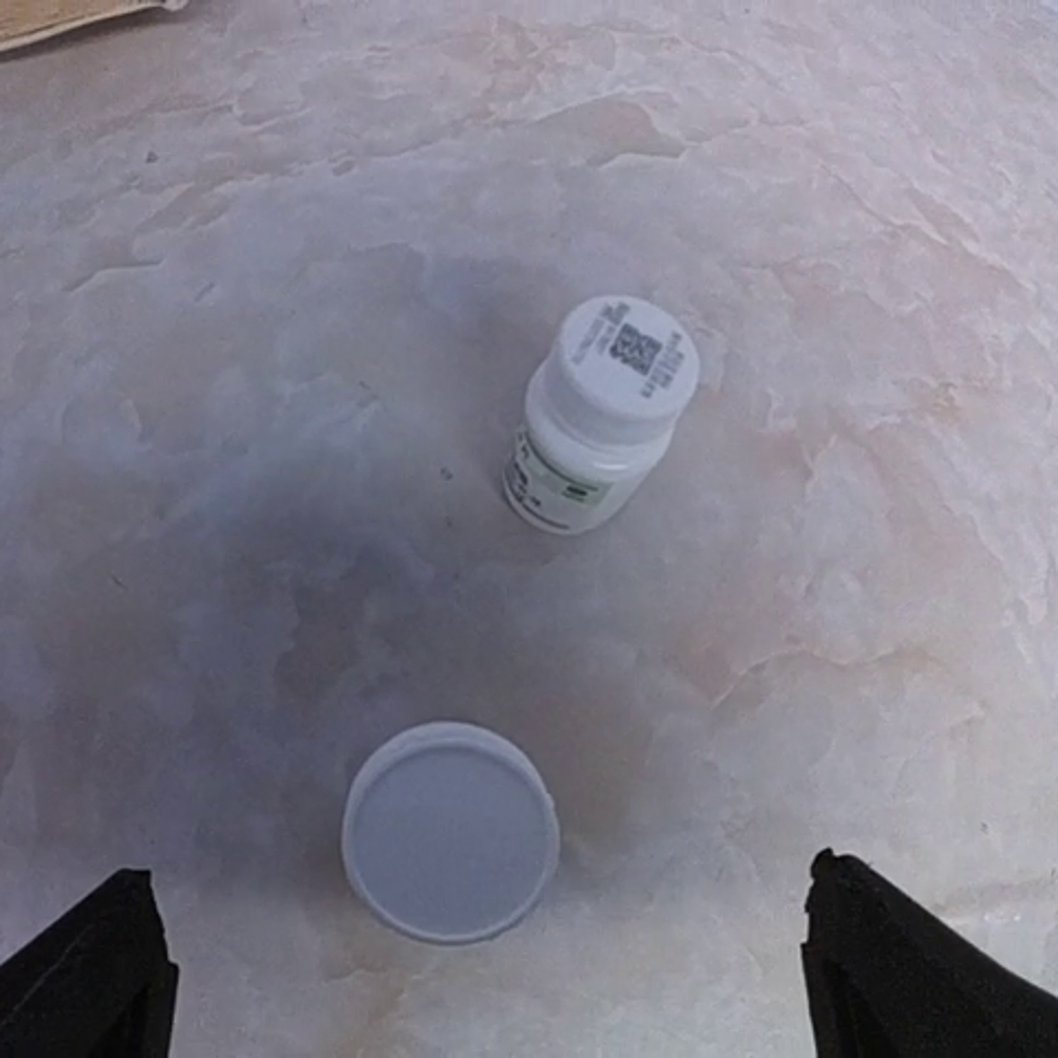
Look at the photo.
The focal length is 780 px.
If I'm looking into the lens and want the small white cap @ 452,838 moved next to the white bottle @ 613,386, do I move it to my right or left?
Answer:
Left.
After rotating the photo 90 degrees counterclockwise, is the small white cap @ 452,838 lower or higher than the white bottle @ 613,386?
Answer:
Lower.
